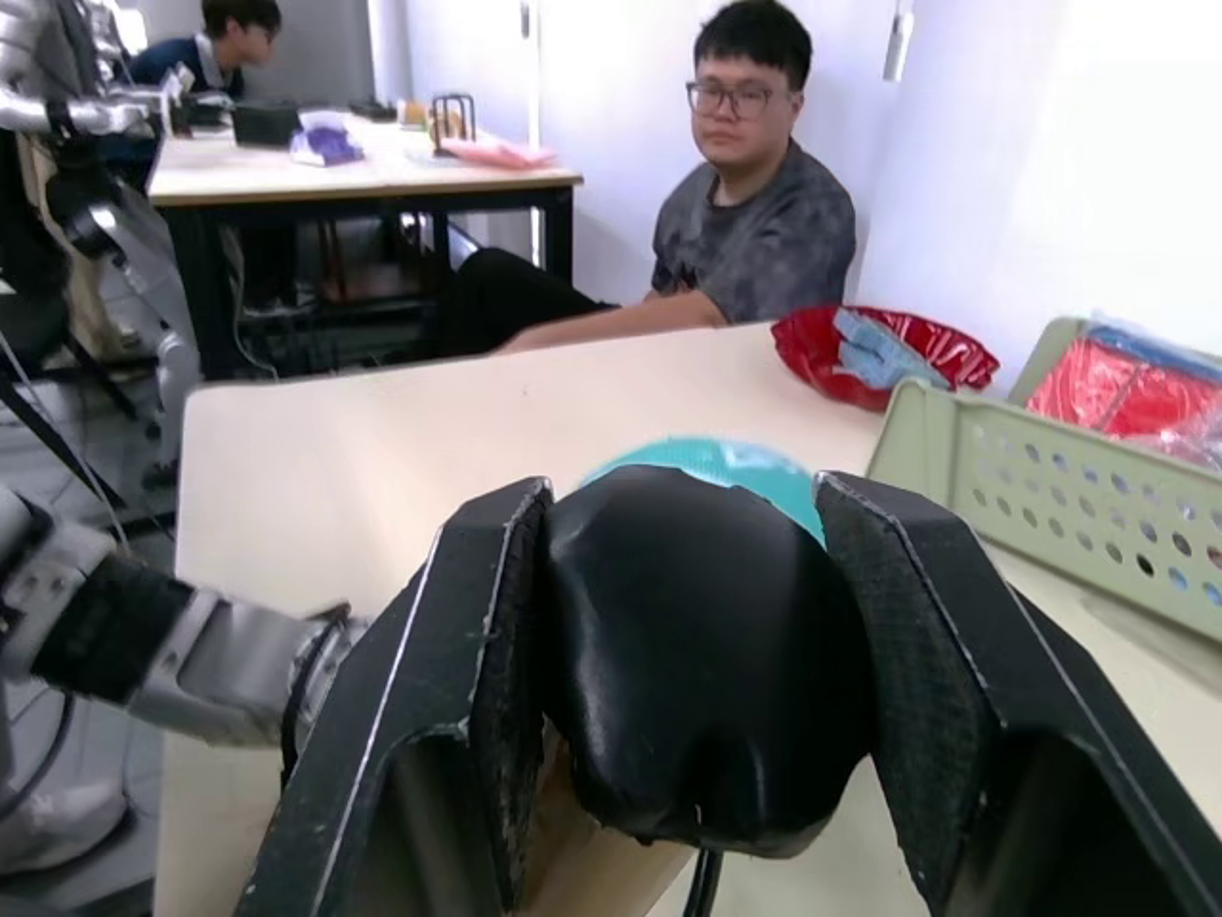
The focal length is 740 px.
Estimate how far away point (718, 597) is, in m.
0.075
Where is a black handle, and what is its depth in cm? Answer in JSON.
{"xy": [699, 652], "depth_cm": 7.1}
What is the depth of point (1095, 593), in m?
0.500
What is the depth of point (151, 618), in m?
0.318
